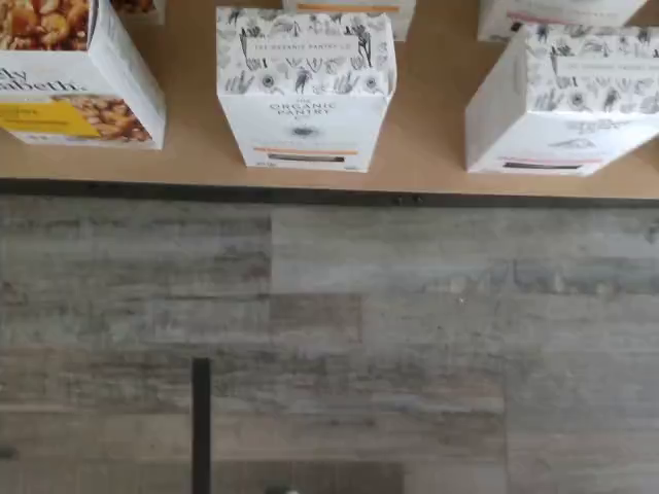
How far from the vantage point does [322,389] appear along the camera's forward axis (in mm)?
652

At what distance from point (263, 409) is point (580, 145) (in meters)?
0.40

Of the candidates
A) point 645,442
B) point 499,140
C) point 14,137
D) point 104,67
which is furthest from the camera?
point 645,442

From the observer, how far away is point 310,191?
2.095 ft

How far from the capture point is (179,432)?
64.3 centimetres

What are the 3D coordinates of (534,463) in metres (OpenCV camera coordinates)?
(0.203, 0.212, 0.645)

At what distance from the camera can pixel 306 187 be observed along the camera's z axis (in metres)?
0.61

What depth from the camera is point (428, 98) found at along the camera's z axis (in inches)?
24.57

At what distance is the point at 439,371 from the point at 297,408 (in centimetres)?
15.5

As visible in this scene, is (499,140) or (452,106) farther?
(452,106)

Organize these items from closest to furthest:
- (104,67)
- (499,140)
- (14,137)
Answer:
(104,67)
(499,140)
(14,137)

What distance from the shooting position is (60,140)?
584 mm

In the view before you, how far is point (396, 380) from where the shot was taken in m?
0.66

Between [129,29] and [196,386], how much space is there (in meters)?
0.37

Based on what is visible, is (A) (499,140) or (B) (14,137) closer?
(A) (499,140)

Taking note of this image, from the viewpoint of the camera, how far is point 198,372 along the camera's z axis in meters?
0.65

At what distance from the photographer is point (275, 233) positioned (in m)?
0.68

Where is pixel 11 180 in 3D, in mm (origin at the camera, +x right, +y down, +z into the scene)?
(-320, -76, 614)

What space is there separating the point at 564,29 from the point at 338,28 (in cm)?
16.1

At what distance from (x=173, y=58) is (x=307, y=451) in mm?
420

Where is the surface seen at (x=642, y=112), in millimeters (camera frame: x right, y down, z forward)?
(213, -102, 439)

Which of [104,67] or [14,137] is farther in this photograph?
[14,137]

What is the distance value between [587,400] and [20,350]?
59.4 cm
